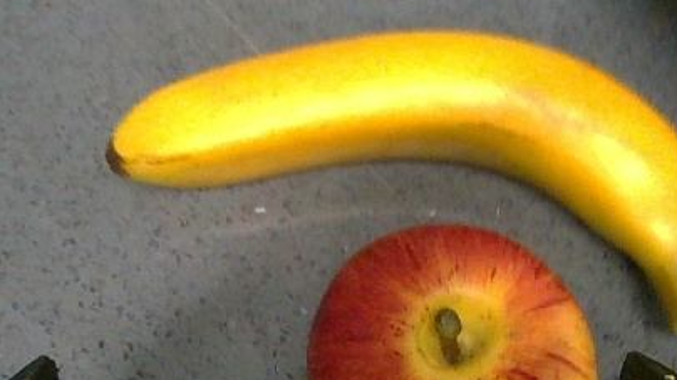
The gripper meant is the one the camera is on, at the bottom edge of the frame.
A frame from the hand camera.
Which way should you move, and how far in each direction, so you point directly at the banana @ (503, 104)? 6.3 cm right, 0.0 cm up
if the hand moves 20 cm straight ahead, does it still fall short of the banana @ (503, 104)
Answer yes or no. No
